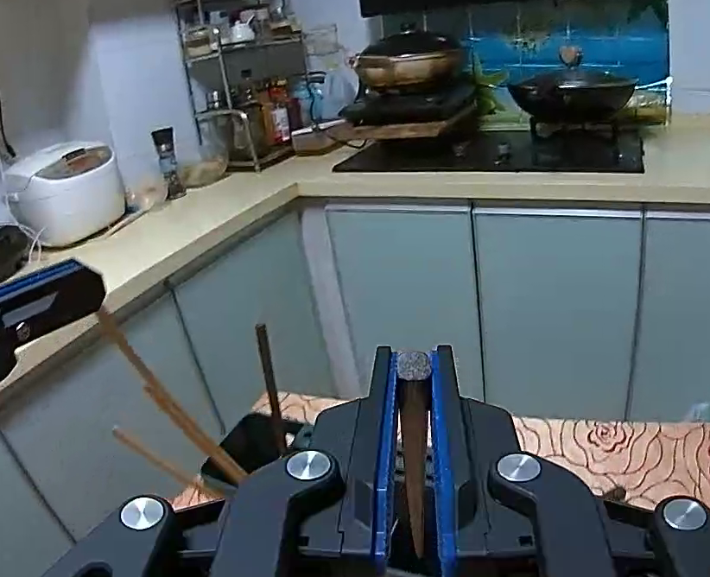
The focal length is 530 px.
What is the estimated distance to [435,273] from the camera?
1.22 metres

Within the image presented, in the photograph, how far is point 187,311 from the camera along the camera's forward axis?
3.311ft

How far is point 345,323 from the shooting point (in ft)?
4.66

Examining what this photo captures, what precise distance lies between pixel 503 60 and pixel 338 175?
2.087 feet

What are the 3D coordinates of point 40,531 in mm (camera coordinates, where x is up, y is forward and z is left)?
(-412, 703, 529)

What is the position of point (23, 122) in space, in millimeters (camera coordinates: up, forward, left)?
(423, 1208, 928)

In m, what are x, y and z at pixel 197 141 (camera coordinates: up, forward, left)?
(0.419, 1.470, 0.469)

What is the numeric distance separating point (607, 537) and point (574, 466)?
48.8 centimetres

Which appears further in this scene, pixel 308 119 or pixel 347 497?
pixel 308 119

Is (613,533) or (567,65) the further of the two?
(567,65)

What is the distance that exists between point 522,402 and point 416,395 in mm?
1261

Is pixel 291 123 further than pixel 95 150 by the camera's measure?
Yes

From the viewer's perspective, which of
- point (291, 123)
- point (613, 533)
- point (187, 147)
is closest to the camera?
point (613, 533)

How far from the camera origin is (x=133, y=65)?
1.23m

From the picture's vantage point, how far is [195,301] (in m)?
1.03

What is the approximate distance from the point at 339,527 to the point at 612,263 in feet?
3.51

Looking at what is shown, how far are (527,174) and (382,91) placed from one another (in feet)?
1.55

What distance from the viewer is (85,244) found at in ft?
3.62

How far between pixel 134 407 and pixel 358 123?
0.85 m

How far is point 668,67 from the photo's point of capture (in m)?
1.20

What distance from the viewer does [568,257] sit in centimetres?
104.3

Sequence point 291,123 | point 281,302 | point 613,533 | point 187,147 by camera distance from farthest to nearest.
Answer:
point 291,123 → point 187,147 → point 281,302 → point 613,533

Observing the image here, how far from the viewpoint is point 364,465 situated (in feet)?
0.28
